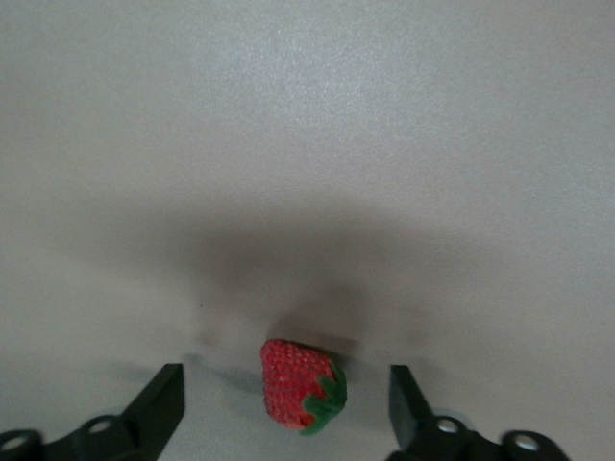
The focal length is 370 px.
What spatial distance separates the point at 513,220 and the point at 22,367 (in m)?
0.214

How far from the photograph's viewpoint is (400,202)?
0.145m

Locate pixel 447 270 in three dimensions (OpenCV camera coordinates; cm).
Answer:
(5.5, 1.4, 15.0)

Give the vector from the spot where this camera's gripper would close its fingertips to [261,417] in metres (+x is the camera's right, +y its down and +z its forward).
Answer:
(-0.011, 0.018, -0.001)

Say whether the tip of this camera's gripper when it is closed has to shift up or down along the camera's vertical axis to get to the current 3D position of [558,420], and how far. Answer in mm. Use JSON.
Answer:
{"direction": "down", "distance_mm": 20}

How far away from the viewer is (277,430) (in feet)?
0.541

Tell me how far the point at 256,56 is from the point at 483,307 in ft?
0.437

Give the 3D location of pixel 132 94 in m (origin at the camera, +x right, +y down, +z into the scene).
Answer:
(-0.066, -0.052, 0.137)

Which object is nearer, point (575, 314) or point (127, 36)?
point (127, 36)

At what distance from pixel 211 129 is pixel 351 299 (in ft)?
0.282

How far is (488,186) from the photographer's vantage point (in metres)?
0.143

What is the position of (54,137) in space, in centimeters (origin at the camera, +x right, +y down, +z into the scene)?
(-9.8, -3.7, 14.0)

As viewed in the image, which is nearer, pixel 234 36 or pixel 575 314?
pixel 234 36

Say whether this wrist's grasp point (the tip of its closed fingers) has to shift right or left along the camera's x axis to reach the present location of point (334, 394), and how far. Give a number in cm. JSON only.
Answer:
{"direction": "right", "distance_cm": 1.9}

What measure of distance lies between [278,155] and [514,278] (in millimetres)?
107

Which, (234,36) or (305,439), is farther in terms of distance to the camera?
(305,439)

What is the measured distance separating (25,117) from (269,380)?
0.445 ft

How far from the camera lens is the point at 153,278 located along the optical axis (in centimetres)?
15.1

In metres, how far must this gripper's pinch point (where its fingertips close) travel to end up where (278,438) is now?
0.029

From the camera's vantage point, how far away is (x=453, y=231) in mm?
147

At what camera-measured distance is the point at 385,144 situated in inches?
5.53

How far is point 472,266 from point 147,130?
0.137 metres

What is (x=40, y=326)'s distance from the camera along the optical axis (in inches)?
6.12

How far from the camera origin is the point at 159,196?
0.474 feet

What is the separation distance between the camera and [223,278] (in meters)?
0.151
